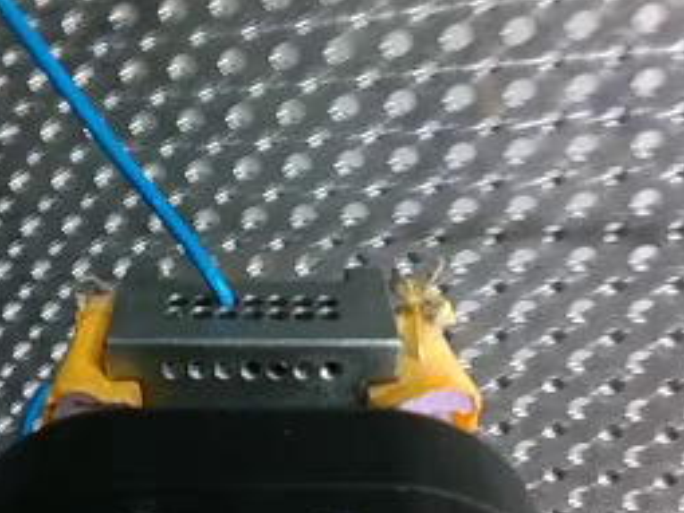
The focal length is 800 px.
the connector seen at (253, 326) z-depth - 12 centimetres.
d_depth(pixel (382, 235), pixel (242, 490)) - 24 centimetres.
camera-to-pixel (650, 9) distance - 27 centimetres.
distance camera to pixel (567, 251) - 30 centimetres.
viewer distance to pixel (277, 100) - 30 centimetres.
pixel (320, 47) depth - 29 centimetres.
pixel (417, 267) observed depth - 31 centimetres.
